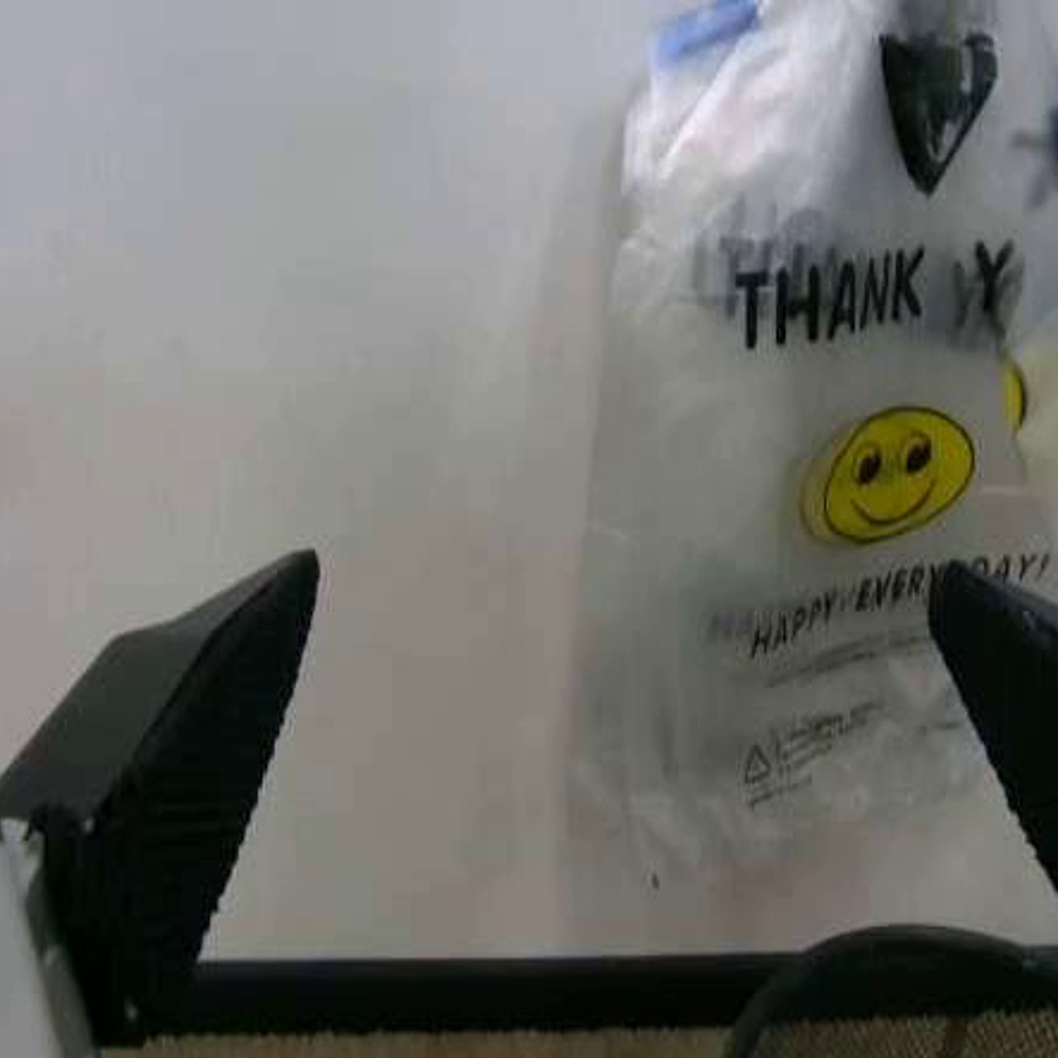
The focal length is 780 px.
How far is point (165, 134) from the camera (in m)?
0.406
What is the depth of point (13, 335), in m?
0.426
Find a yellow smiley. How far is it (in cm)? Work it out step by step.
Pixel: (901, 466)
Endpoints: (860, 425), (911, 528)
Apparent span = √((911 - 860)² + (528 - 425)²) = 115 px
True span ≈ 6.6 cm
Distance = focal length × true span / apparent span = 780 × 6.6 / 115 = 44.8 cm
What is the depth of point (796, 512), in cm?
43.8
